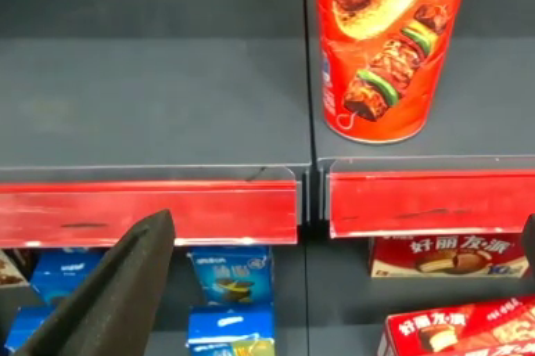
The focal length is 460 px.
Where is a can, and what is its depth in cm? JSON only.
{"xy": [384, 38], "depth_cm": 22.0}
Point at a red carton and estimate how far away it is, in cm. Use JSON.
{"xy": [449, 345], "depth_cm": 51.1}
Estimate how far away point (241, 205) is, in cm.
26.4
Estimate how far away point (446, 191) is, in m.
0.263
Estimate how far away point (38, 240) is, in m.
0.272
